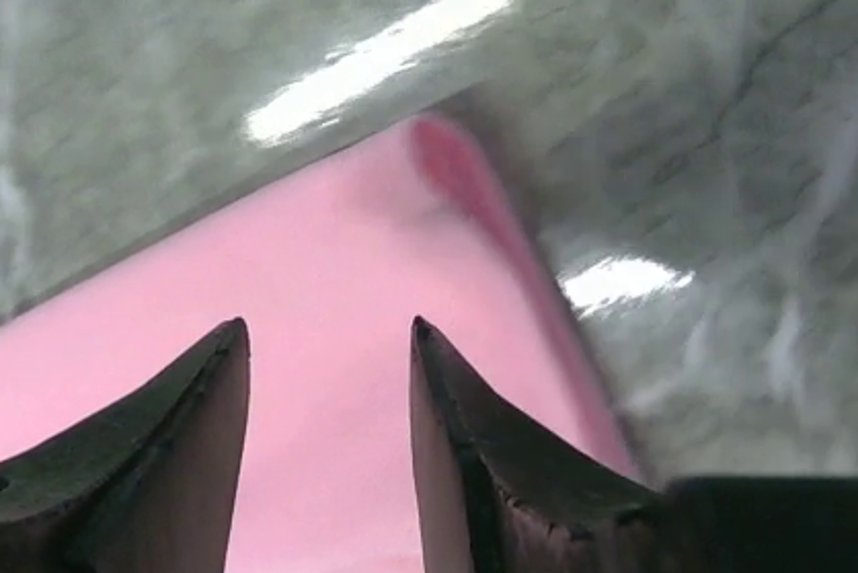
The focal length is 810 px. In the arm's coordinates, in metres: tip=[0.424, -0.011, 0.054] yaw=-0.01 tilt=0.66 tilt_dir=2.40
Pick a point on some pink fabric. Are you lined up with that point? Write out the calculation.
Pink fabric: at (391, 231)
Where the gripper would land if lowered vertically: (428, 252)
Gap right in the image ≈ -0.010 m
Gap up in the image ≈ 0.003 m
Image right, in the arm's axes = (cos(yaw), sin(yaw)) = (cos(-0.01), sin(-0.01)) = (1.000, -0.010)
Image up, in the arm's axes = (-sin(yaw), cos(yaw)) = (0.010, 1.000)
Move = gap right × image right + gap up × image up = -0.010 × (1.000, -0.010) + 0.003 × (0.010, 1.000) = (-0.010, 0.003) m
Goal = tip + move = (0.424, -0.011) + (-0.010, 0.003) = (0.414, -0.008) m
Length of the move = √((-0.010)² + 0.003²) = 0.010 m
Lined up (within 0.02 m)? 0.010 < 0.02, so yes
